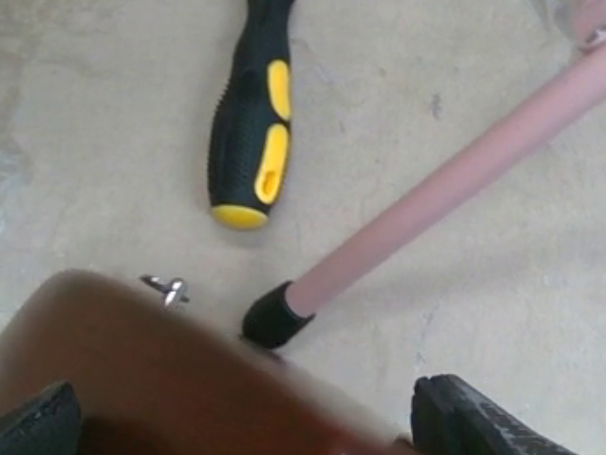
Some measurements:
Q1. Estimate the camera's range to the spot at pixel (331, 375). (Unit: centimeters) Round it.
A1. Roughly 30 centimeters

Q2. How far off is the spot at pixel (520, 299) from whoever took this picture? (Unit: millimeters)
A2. Roughly 332 millimeters

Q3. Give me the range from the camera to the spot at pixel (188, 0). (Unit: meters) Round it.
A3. Roughly 0.30 meters

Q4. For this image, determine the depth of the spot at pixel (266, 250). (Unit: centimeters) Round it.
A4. Roughly 29 centimeters

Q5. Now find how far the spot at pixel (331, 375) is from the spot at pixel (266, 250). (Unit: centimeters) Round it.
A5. Roughly 6 centimeters

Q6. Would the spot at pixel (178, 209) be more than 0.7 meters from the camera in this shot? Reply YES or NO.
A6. NO

